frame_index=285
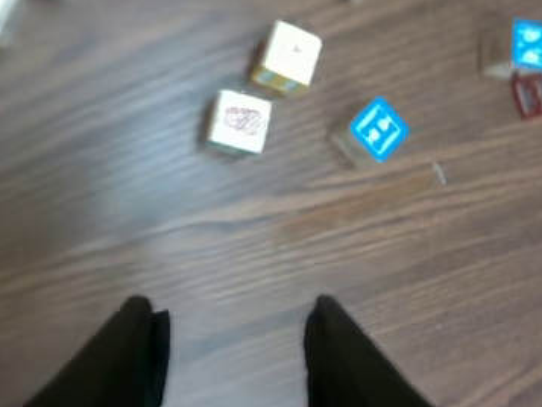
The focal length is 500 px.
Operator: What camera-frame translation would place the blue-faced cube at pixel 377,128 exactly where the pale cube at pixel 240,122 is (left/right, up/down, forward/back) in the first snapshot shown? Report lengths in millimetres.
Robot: left by 84 millimeters; up by 3 millimeters; back by 19 millimeters
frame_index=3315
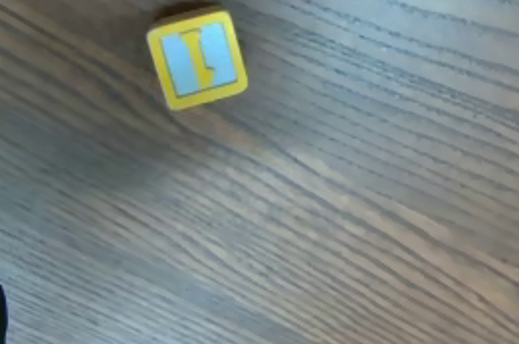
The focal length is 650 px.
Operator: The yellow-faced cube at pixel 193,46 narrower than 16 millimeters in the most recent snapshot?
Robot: no
